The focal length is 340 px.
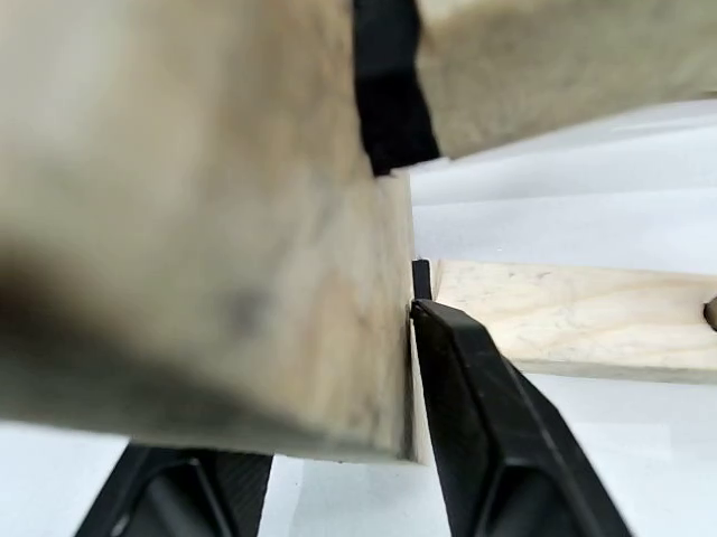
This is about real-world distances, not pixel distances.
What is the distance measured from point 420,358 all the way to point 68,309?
0.069 m

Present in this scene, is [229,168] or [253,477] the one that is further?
[253,477]

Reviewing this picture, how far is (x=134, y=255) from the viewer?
0.033m

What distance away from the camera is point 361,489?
12.1cm

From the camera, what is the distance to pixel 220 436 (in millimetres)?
48

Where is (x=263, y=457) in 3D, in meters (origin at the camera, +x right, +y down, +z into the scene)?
(-0.020, 0.036, 0.073)

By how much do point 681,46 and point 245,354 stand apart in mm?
75

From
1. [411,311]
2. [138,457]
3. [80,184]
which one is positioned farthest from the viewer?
[411,311]

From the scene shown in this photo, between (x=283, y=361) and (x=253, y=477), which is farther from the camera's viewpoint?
(x=253, y=477)

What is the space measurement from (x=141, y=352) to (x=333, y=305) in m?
0.028

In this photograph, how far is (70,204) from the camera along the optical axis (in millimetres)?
32

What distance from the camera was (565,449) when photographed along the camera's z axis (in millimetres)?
56

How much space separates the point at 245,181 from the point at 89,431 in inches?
1.42

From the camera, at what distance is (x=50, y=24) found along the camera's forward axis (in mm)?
32

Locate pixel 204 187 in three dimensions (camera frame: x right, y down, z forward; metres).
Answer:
(-0.015, -0.011, 0.035)

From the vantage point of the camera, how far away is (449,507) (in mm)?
72

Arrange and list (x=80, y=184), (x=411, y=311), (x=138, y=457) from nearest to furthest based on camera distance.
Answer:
(x=80, y=184) < (x=138, y=457) < (x=411, y=311)

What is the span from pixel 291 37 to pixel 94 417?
52mm

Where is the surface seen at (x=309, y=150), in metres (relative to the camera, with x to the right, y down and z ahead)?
(-0.006, -0.020, 0.048)

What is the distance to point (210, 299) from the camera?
3.7 cm

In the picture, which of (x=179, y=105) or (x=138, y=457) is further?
(x=138, y=457)

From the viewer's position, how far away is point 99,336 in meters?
0.033
